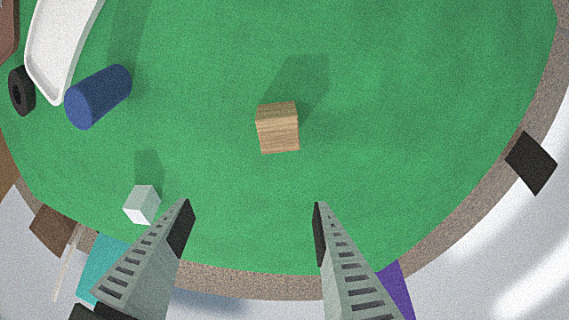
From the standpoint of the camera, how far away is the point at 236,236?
0.285 metres

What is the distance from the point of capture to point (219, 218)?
0.255m

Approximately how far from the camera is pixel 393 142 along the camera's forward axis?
0.630 feet

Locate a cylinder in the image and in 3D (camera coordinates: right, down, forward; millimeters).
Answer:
[97, 95], at (-132, -45, 95)

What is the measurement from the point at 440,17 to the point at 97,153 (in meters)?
0.392

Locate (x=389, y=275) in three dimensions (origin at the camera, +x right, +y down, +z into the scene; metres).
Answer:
(1.197, 1.308, 1.843)

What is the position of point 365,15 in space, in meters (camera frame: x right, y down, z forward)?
(0.061, -0.108, 0.117)

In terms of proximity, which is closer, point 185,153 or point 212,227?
point 185,153

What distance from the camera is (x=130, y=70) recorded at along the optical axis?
0.129 m

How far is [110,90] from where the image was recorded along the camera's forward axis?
0.109 meters

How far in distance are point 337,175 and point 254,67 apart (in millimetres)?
140

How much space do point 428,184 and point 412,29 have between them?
21.2cm

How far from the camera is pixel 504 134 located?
0.621ft

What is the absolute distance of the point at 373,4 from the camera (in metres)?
0.111

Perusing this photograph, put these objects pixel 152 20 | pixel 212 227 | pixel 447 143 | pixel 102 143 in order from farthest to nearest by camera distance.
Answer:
pixel 212 227 > pixel 447 143 > pixel 102 143 > pixel 152 20

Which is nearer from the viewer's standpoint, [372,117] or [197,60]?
[197,60]

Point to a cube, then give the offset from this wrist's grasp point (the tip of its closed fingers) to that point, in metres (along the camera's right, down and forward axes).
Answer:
[277,127], offset (0.013, -0.050, 0.040)

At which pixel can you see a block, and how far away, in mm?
(142, 204), 188 mm

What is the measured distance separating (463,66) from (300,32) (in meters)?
0.172

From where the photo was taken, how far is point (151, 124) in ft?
0.536
